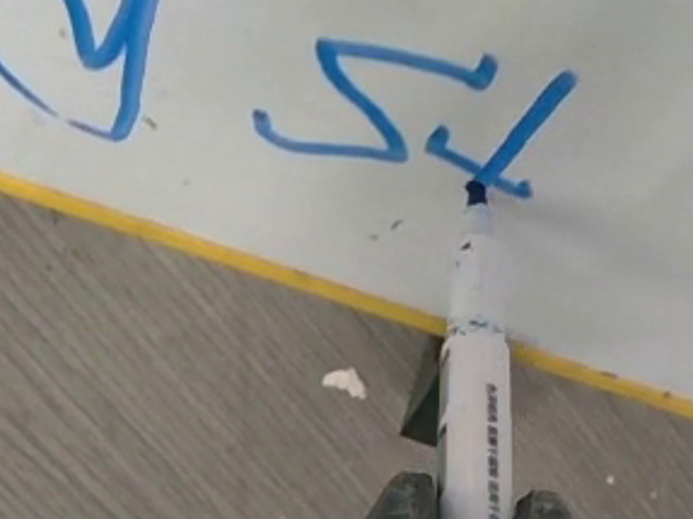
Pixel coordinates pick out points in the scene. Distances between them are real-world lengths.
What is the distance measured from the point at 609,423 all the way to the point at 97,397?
0.118 meters

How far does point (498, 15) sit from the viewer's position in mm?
139

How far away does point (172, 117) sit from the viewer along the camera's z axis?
0.179m

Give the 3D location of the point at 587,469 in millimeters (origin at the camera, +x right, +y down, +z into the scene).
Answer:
(58, 50, 243)

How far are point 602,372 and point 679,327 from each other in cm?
2.7

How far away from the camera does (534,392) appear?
240 mm

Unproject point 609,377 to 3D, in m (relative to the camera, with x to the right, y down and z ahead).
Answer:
(0.057, 0.025, 0.218)

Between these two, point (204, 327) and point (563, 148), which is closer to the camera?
point (563, 148)

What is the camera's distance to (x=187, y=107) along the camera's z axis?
175mm

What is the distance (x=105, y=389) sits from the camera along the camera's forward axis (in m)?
0.244

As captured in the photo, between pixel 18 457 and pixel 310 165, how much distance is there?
11.4 centimetres

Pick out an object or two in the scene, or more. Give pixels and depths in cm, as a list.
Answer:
- marker (474, 348): 14.7 cm

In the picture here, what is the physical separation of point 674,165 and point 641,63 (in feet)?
0.073

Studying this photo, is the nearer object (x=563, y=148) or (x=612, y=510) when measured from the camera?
(x=563, y=148)

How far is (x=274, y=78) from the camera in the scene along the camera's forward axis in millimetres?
163

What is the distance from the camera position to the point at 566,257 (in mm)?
183

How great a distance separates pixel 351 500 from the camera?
0.806ft

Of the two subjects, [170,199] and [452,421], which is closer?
[452,421]
